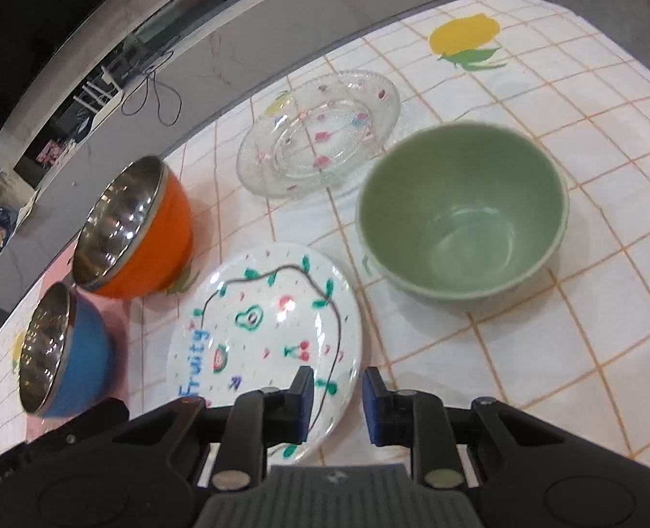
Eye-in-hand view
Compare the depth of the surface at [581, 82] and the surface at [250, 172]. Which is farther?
the surface at [250, 172]
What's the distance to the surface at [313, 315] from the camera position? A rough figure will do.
22 cm
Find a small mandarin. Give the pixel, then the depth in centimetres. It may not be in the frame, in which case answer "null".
null
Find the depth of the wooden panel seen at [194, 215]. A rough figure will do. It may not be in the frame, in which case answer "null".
null
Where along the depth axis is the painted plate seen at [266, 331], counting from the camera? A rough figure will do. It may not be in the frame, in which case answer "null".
23 cm
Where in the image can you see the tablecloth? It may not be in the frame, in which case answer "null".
[611, 234]
